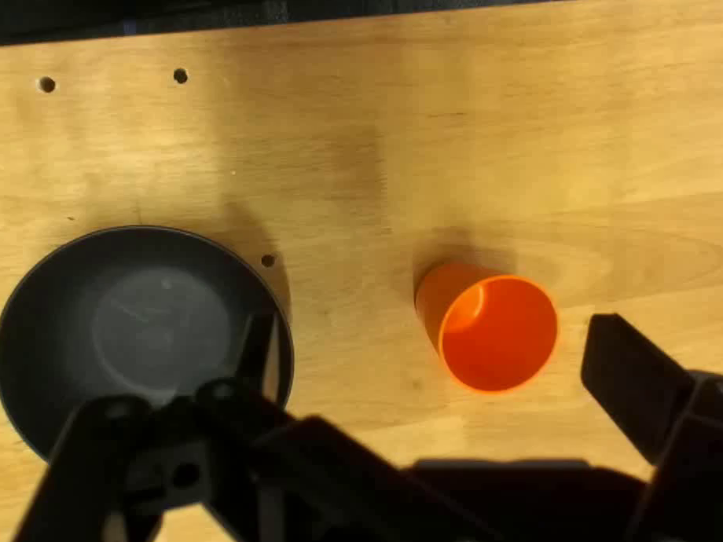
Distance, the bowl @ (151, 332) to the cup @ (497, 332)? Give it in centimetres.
It's about 24.1 centimetres.

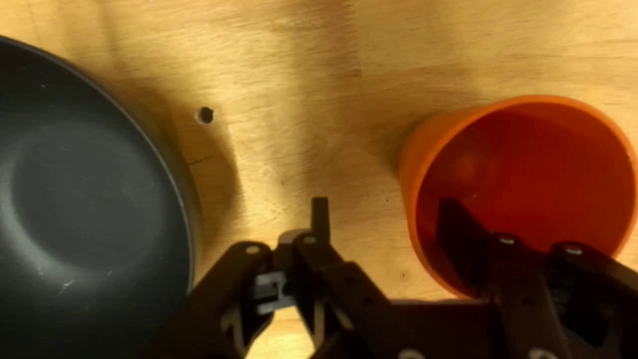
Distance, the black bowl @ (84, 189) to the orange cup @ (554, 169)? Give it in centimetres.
It's about 25.0 centimetres.

